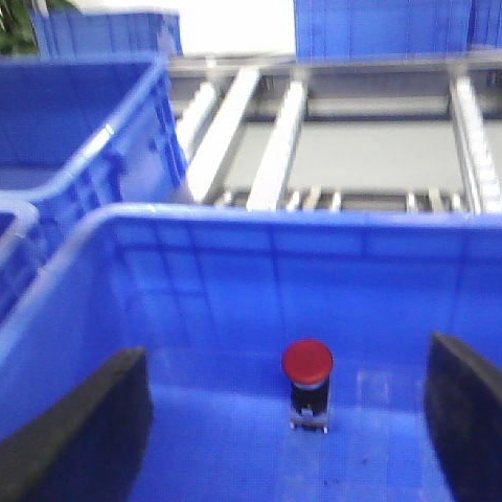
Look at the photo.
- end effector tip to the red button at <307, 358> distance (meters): 0.26
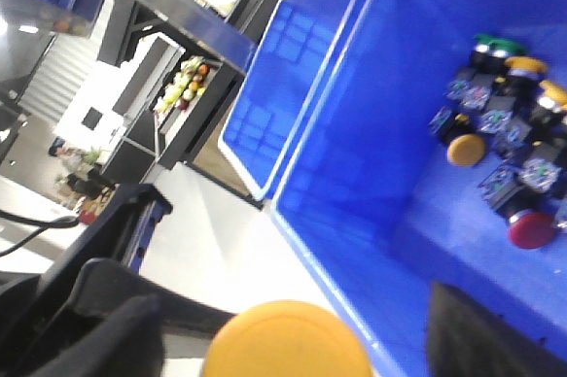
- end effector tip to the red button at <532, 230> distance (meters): 0.35
